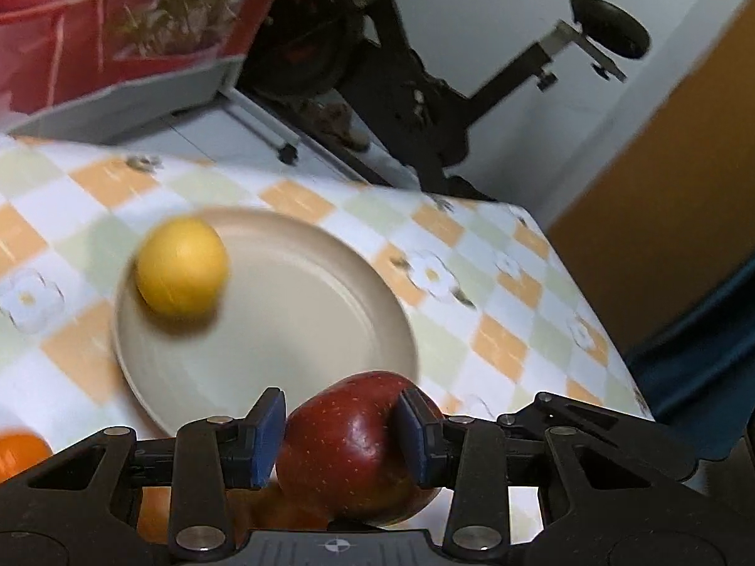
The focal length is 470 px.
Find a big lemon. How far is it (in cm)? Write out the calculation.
Location: (182, 263)
Edge pixels: (181, 217), (181, 316)
Size in the image = 316 - 217 = 99 px
Actual size ~ 5.7 cm
Distance from the camera = focal length * actual size / size in the image = 470 * 5.7 / 99 = 27.1 cm
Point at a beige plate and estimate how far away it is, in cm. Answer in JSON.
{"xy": [304, 316], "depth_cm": 32.5}
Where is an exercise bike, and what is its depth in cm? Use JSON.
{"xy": [311, 48], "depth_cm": 117.1}
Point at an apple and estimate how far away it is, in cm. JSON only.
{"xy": [339, 464], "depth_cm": 14.2}
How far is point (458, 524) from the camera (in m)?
0.065
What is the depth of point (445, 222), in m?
0.498
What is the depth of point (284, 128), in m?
1.274
